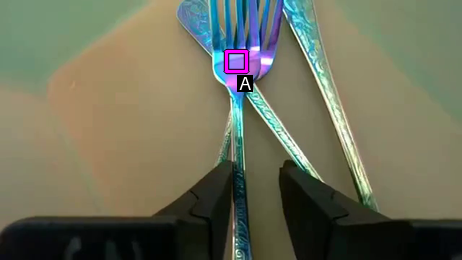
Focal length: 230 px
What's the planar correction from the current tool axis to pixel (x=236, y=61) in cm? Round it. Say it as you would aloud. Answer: one centimetre to the left; five centimetres up
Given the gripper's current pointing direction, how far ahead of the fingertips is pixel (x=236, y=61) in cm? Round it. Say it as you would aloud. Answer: two centimetres
